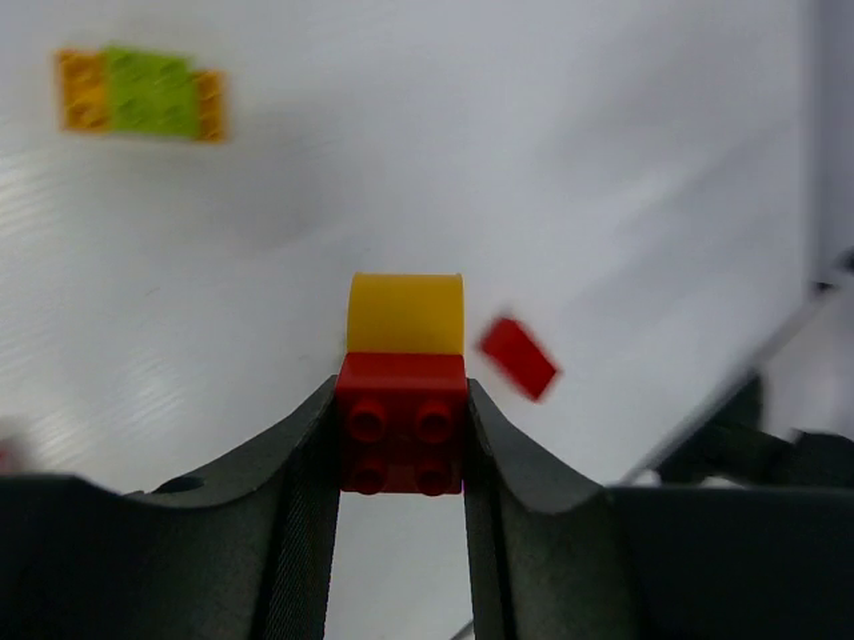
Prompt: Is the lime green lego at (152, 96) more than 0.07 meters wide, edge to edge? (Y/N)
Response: N.

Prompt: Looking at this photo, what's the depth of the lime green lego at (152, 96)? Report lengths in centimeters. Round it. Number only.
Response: 21

